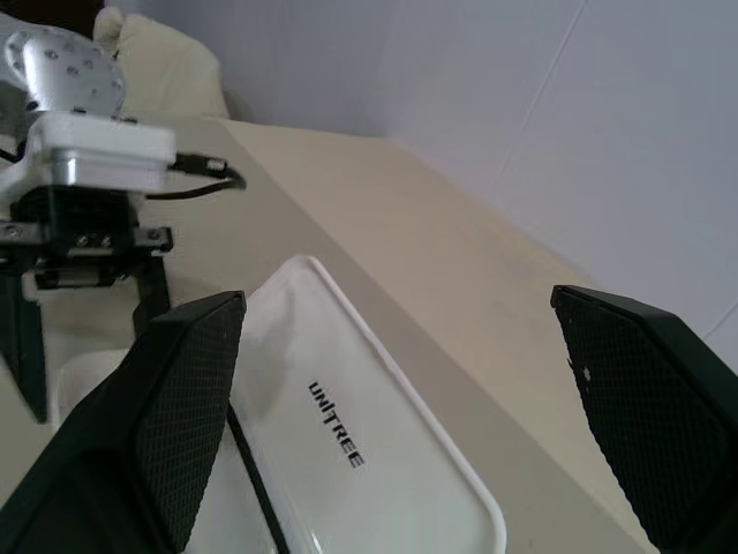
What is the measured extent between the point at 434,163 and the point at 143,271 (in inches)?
28.93

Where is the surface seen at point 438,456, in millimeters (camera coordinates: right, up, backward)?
(33, -81, -203)

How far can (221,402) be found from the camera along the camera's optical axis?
86 mm

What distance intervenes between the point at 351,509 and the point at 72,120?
0.205 meters

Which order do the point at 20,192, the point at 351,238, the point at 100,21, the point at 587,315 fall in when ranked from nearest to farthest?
the point at 587,315 < the point at 20,192 < the point at 351,238 < the point at 100,21

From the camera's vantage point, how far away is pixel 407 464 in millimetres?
209

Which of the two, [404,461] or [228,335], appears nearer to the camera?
[228,335]

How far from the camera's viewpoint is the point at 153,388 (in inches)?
2.41

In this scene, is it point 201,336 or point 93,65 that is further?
point 93,65

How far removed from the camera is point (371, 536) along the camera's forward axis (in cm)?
20.6

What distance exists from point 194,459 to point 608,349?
0.238 feet

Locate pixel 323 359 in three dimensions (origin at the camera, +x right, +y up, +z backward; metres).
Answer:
(-0.024, -0.048, -0.257)

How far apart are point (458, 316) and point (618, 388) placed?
1.332ft

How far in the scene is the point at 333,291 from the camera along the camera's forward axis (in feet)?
0.893

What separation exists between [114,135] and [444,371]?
0.307 m

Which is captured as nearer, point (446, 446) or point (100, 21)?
point (446, 446)

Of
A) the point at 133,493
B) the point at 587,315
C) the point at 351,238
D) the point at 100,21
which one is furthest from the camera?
the point at 100,21

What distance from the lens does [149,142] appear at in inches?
7.38

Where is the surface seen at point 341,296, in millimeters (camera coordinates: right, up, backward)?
(-14, -12, -269)

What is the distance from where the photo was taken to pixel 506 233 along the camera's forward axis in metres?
0.753

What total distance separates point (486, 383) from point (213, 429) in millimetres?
350

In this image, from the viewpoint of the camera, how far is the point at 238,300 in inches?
3.82

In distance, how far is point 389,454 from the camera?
216 mm
